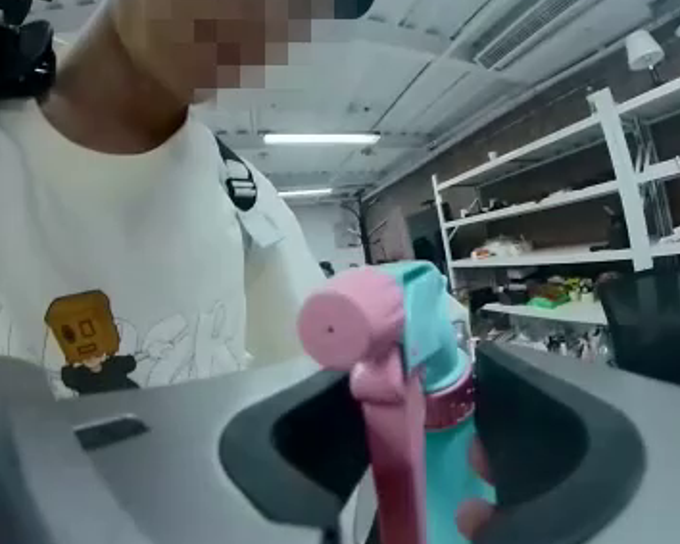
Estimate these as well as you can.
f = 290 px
**Question:** Report the depth value at the point at [517, 102]. Use metres. Answer in a sentence.
**Answer:** The distance from the camera to the point at [517, 102] comes out to 2.20 metres.

**Question:** Say the depth of the point at [627, 364]. Use metres. Answer in a sentence.
**Answer:** Looking through the camera, the point at [627, 364] is about 0.90 metres away.

**Question:** What's the depth of the point at [544, 212] in this frame? Use metres. Answer in a sentence.
**Answer:** The depth at the point at [544, 212] is 2.30 metres.

**Question:** whats closer to the camera the point at [632, 129] or the point at [546, 291]
Answer in a sentence.
**Answer:** Between the point at [632, 129] and the point at [546, 291], the lens is nearest to the point at [632, 129].

**Question:** Estimate the distance from the camera to the point at [655, 352]. Use metres. Answer in a sentence.
**Answer:** Looking through the camera, the point at [655, 352] is about 0.83 metres away.

**Question:** Where along the depth axis is the point at [511, 304], counting from the camera? Use metres. Answer in a sentence.
**Answer:** From the viewpoint of this photo, the point at [511, 304] is 2.35 metres away.

